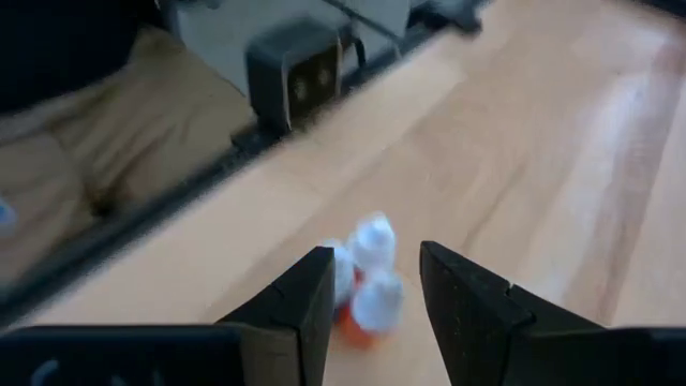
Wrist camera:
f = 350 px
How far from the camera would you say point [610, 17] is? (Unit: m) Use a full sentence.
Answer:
The estimated depth of point [610, 17] from the camera is 0.360 meters.
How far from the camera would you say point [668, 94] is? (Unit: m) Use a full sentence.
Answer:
The estimated depth of point [668, 94] from the camera is 0.286 meters.
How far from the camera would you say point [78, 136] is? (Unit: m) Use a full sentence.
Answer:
The estimated depth of point [78, 136] from the camera is 0.446 meters.
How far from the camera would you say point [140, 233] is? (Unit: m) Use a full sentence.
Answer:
The estimated depth of point [140, 233] from the camera is 0.156 meters.
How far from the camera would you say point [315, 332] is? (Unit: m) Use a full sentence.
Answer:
The estimated depth of point [315, 332] from the camera is 0.073 meters.
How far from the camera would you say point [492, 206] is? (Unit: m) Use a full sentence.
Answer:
The estimated depth of point [492, 206] from the camera is 0.192 meters.
